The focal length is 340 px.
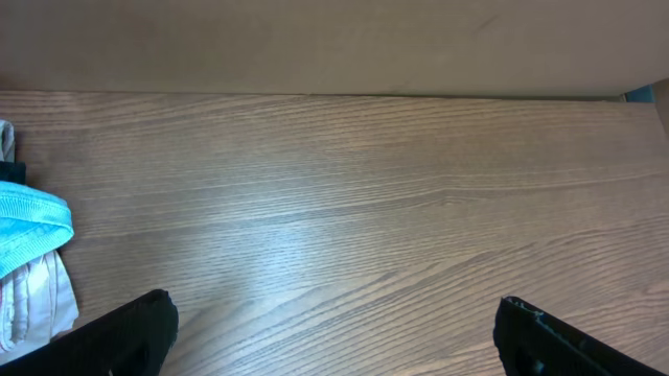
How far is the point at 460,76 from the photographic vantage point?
1.621 feet

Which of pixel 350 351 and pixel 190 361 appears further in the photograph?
pixel 350 351

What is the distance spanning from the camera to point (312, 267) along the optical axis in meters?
0.415

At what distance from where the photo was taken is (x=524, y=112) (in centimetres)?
62.2

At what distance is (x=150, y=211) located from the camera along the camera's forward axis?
36.8 cm

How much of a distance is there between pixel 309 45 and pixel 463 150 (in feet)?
1.042

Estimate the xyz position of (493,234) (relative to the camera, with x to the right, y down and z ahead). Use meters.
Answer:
(0.245, 0.071, 0.526)

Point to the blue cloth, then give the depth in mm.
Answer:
(29, 227), 259 mm

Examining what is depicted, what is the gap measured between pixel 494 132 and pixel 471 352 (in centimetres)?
35.5

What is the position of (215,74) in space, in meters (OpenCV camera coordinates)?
(-0.134, -0.127, 0.378)

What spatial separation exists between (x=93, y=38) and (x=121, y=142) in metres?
0.123

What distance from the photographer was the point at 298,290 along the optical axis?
15.82 inches

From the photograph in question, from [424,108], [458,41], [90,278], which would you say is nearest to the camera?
[90,278]

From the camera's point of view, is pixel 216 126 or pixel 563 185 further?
pixel 563 185

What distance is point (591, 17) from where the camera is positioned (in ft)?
1.245

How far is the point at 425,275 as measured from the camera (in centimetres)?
46.7

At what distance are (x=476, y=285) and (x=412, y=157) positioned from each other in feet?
0.686

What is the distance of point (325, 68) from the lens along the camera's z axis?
403 millimetres
